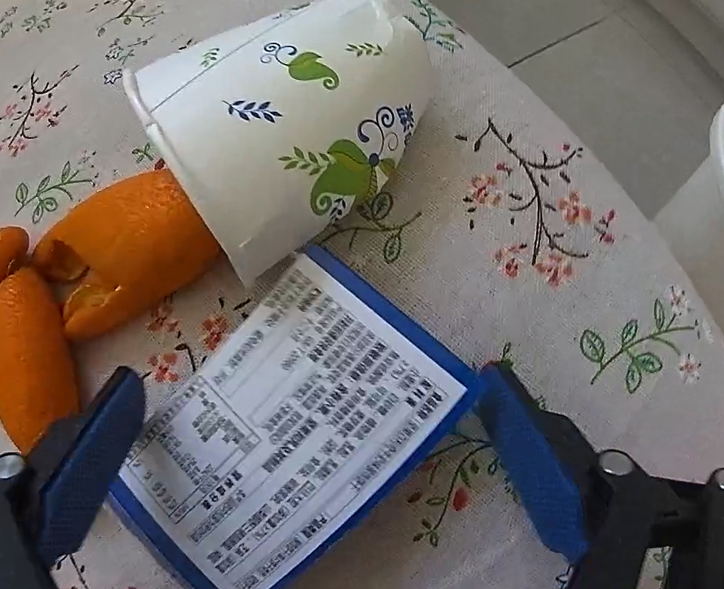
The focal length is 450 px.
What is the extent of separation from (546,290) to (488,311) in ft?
0.06

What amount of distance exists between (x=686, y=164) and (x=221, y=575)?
1.797 ft

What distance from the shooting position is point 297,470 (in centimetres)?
9.9

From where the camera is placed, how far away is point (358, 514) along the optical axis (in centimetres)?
9.6

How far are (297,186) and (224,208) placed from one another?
0.060 ft

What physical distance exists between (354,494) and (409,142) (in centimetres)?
10.1

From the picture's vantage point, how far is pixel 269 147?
10.0 cm

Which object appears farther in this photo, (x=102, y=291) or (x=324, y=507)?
(x=102, y=291)

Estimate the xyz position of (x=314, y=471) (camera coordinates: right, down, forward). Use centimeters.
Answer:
(-1.0, 4.1, 9.9)

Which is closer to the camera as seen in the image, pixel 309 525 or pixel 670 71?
pixel 309 525

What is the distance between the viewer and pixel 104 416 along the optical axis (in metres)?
0.08

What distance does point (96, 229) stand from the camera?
4.60 inches

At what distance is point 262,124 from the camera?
9.9 cm

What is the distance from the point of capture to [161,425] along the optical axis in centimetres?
10.4

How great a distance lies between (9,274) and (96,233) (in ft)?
0.13

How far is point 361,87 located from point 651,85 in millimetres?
514

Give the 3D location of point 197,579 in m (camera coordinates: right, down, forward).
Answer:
(-0.039, 0.074, 0.094)

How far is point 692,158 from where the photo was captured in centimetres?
40.2

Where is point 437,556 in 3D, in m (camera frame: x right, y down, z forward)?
(0.022, 0.072, 0.109)

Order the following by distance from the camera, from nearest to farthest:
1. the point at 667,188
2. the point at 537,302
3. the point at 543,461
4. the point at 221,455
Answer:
the point at 543,461 → the point at 221,455 → the point at 537,302 → the point at 667,188

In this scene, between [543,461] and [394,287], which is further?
[394,287]

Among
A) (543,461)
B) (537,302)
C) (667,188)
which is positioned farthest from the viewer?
(667,188)

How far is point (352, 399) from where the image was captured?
4.04 inches
